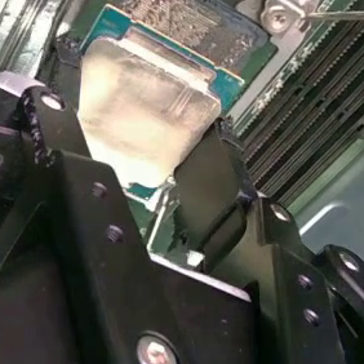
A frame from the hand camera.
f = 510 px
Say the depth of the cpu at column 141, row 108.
approx. 14.4 centimeters
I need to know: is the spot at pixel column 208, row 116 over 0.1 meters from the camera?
yes
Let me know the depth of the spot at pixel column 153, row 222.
approx. 22.5 centimeters
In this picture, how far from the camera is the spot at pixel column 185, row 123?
approx. 14.8 centimeters
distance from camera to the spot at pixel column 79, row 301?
approx. 6.9 centimeters
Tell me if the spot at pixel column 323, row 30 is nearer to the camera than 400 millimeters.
yes
